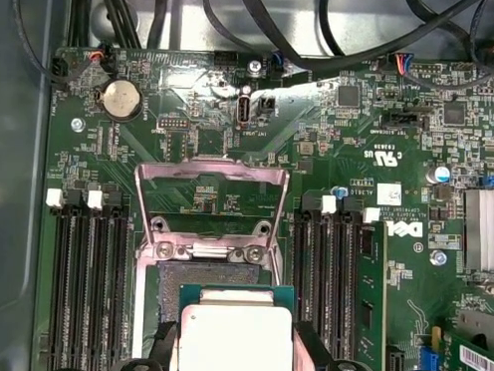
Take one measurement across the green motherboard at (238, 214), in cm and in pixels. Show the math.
Actual span ≈ 22.4 cm
Edges: (43, 214), (464, 214)
Span in pixels = 464 − 43 = 421 px
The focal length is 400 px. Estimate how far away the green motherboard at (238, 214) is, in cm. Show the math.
Distance from the camera = focal length × actual span ÷ span in pixels = 400 × 22.4 ÷ 421 = 21.3 cm
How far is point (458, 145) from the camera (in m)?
0.213
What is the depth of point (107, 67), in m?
0.208
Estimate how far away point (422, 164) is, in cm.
21.2
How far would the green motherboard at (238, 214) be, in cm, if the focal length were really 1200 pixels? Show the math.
Distance from the camera = focal length × actual span ÷ span in pixels = 1200 × 22.4 ÷ 421 = 63.8 cm
